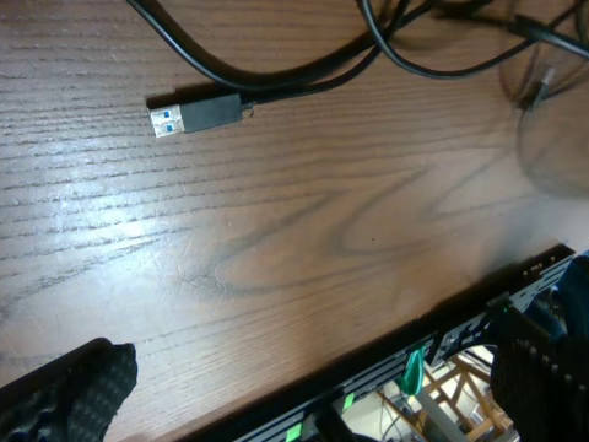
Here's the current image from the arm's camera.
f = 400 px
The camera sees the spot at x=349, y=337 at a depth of 37.4 cm.
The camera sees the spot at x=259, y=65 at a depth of 18.2 cm.
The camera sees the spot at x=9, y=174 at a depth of 15.5 cm.
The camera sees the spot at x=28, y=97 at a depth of 14.5 cm.
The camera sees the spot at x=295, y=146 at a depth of 21.7 cm.
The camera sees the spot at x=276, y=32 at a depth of 17.7 cm.
